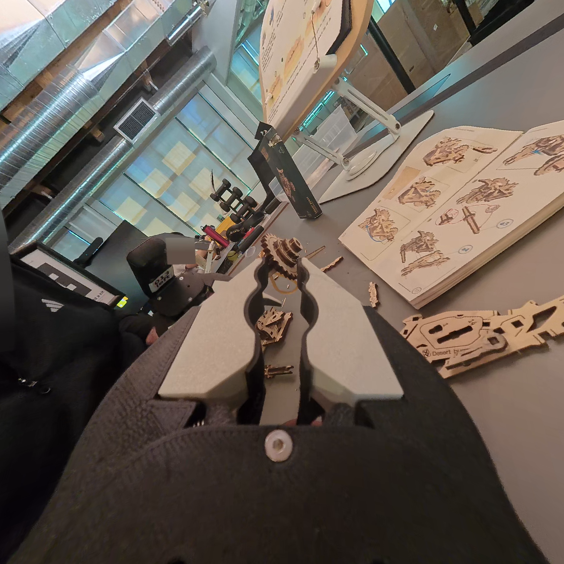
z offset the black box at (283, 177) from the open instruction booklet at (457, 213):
30.7 cm
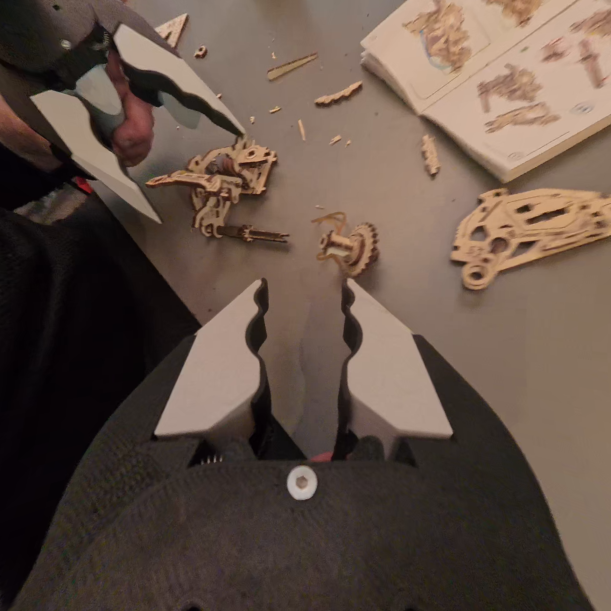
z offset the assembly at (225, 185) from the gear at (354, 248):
3.0 cm
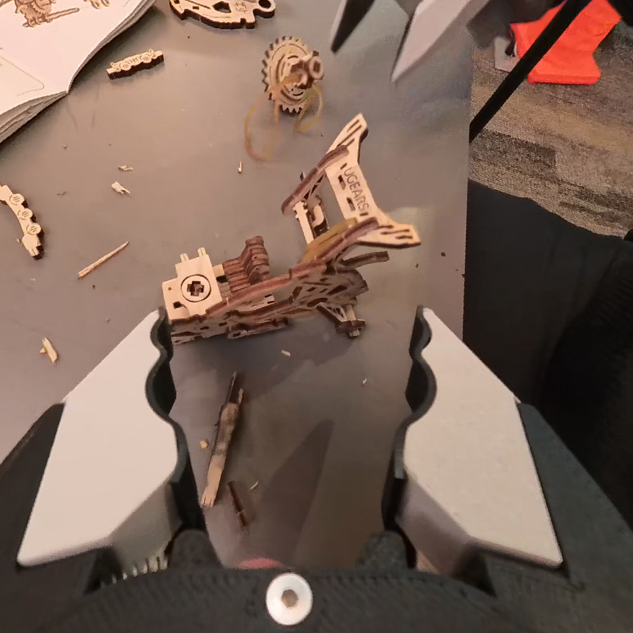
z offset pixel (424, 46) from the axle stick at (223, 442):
3.3 cm
